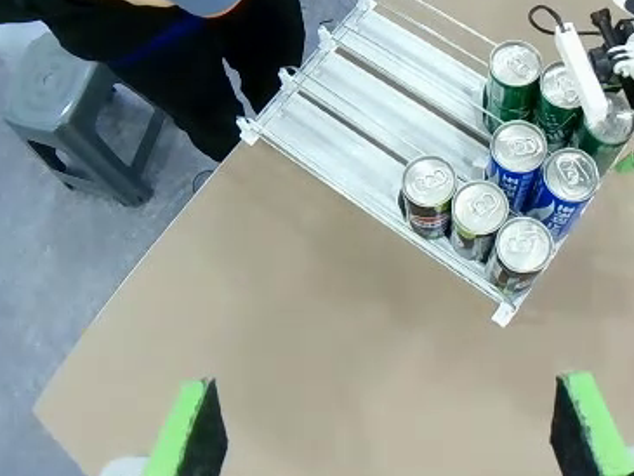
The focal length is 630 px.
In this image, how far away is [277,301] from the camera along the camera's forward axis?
68.9cm

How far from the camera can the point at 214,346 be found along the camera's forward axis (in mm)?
689

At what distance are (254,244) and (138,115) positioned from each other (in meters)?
1.249

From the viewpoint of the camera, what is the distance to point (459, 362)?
0.634m

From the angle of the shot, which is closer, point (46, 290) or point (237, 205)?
point (237, 205)

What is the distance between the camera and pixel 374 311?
0.665m

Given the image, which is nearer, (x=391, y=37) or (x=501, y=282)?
(x=501, y=282)

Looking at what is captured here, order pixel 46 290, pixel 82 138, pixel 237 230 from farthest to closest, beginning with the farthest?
pixel 46 290, pixel 82 138, pixel 237 230

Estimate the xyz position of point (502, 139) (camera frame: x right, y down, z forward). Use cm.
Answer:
(16.6, -8.8, 53.9)

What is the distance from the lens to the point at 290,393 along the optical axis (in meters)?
0.660

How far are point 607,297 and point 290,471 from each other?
0.386 metres

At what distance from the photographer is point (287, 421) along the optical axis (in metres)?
0.653

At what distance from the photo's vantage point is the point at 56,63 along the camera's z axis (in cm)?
143.9

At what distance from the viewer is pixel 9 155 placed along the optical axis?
6.262 ft

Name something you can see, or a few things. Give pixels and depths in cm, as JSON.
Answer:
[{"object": "dispenser", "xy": [355, 75], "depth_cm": 73.5}]

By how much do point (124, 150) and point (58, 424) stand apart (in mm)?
1214

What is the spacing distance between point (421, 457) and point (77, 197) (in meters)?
1.506

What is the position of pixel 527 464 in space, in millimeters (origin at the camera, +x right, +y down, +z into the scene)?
(211, 238, 593)
